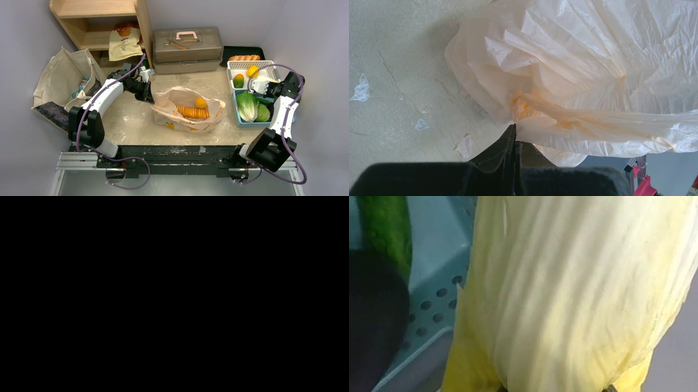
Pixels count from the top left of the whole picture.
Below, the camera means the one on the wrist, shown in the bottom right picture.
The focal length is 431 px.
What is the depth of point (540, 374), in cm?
10.3
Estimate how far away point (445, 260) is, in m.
0.330
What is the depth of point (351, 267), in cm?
23.9
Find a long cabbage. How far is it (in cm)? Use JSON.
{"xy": [605, 218], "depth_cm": 10.0}
